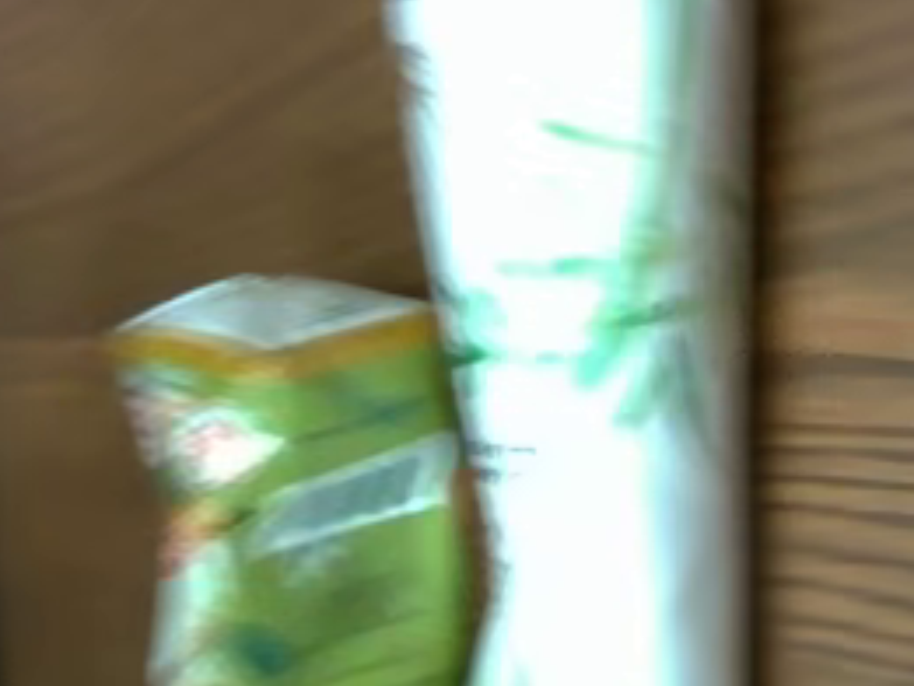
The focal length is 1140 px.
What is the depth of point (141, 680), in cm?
33.9
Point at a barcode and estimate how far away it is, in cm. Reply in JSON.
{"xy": [383, 488], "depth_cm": 21.5}
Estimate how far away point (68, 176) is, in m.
0.33
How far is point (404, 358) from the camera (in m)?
0.21
